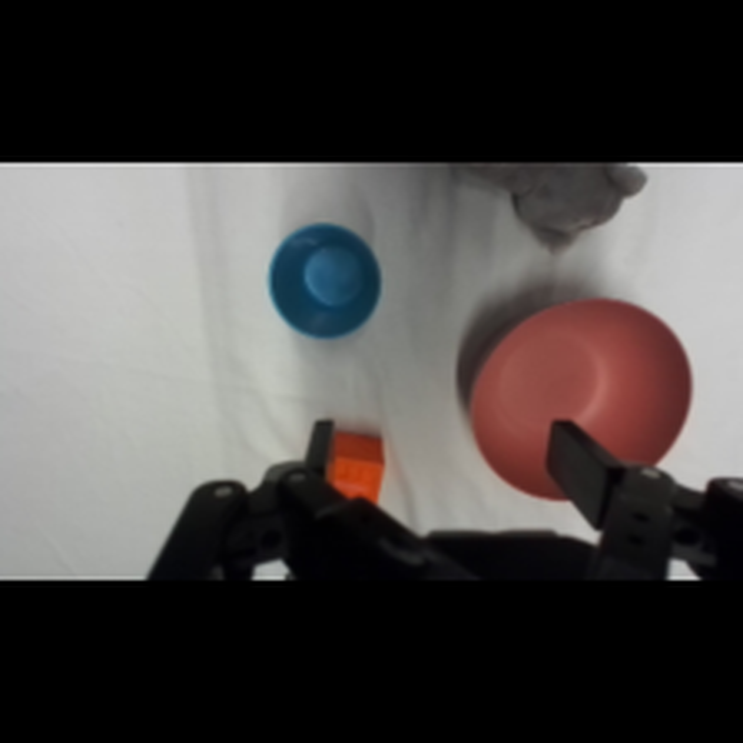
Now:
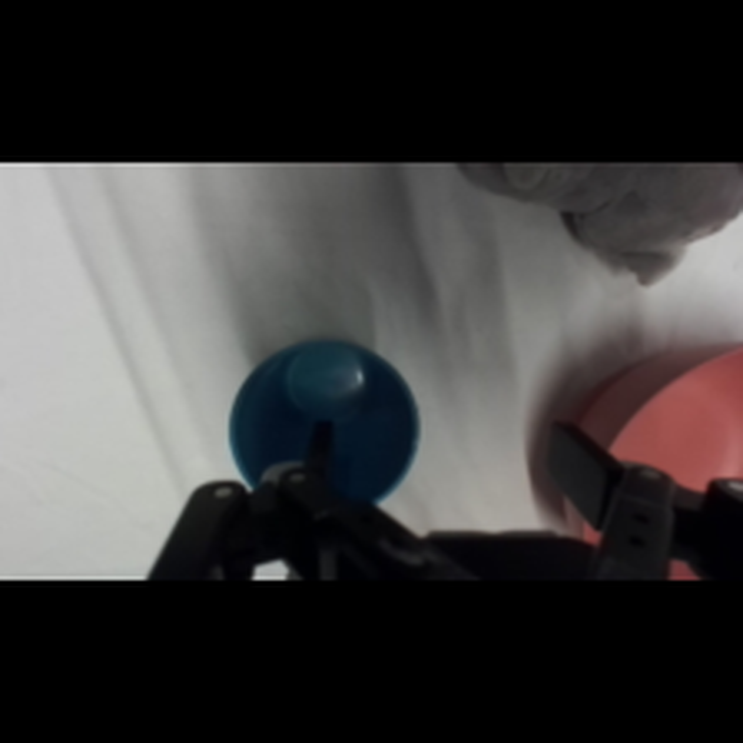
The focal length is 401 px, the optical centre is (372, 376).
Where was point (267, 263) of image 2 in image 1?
[311, 186]
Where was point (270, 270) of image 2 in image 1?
[312, 191]
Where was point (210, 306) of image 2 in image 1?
[267, 207]
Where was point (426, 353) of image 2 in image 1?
[403, 272]
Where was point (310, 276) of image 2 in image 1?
[337, 201]
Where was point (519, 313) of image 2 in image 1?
[471, 258]
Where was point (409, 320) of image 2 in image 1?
[396, 246]
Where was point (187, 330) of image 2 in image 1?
[249, 220]
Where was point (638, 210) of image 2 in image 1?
[547, 198]
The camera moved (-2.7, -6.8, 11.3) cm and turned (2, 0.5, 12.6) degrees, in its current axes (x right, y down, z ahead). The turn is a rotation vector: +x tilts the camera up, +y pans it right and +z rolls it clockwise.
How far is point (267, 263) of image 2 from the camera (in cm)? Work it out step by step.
In image 1: (311, 186)
Lens distortion: small
Corrected for the turn = (311, 186) rotated by (-2, -0.5, -12.6) degrees = (270, 220)
Shift in y = 220 - 263 = -43 px
Pixels from centre = 220 - 376 = -156 px
Depth = (focal length * move down - pixels from centre * move ahead) / shift = (401 * (-6.8) - (-156) * 11.3) / (-43) = (-2726.8 - (-1762.8)) / (-43) = -964 / (-43) = 22.4 cm
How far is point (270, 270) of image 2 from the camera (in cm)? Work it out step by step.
In image 1: (312, 191)
Lens distortion: small
Corrected for the turn = (312, 191) rotated by (-2, -0.5, -12.6) degrees = (272, 225)
Shift in y = 225 - 270 = -45 px
Pixels from centre = 225 - 376 = -151 px
Depth = (focal length * move down - pixels from centre * move ahead) / shift = (401 * (-6.8) - (-151) * 11.3) / (-45) = (-2726.8 - (-1706.3)) / (-45) = -1020.5 / (-45) = 22.7 cm
